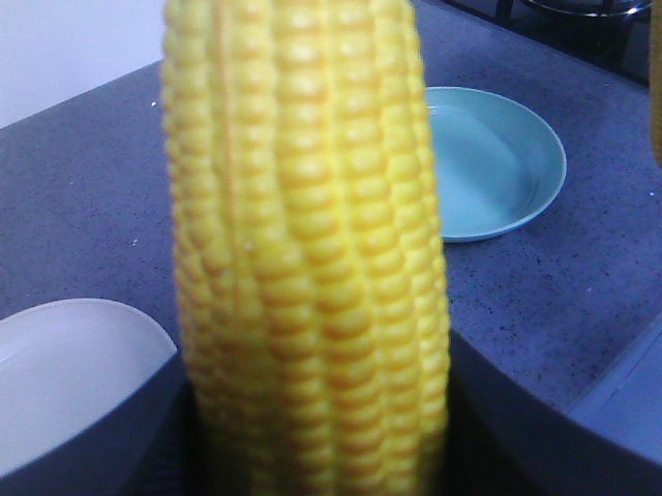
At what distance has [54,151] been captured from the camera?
0.563m

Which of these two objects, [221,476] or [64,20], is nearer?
[221,476]

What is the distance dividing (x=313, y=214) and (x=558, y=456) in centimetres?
4.5

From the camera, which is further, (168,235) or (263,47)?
(168,235)

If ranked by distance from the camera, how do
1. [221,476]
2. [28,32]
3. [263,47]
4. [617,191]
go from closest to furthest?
[263,47]
[221,476]
[617,191]
[28,32]

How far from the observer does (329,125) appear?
71mm

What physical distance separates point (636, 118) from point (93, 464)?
0.598 metres

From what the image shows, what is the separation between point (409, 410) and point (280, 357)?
2.4 cm

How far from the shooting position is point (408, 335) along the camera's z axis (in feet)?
0.260

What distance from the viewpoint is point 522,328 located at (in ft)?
1.234

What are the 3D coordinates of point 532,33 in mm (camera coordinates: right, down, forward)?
(272, -248, 646)

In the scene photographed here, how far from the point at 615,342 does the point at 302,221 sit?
0.370 metres

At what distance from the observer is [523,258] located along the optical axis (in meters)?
0.415

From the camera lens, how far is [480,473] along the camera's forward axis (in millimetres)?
76

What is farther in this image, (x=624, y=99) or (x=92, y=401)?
(x=624, y=99)

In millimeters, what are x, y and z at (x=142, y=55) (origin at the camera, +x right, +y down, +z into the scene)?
(-229, -226, 661)

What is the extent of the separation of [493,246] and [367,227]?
378 millimetres

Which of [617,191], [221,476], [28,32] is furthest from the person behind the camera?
[28,32]

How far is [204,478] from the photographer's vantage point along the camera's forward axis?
93 mm

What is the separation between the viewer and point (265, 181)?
7.4cm

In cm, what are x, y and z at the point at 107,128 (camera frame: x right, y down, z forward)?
(-24.2, -11.4, 58.2)

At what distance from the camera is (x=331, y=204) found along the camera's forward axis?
0.072m

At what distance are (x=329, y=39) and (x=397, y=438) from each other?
0.204 ft
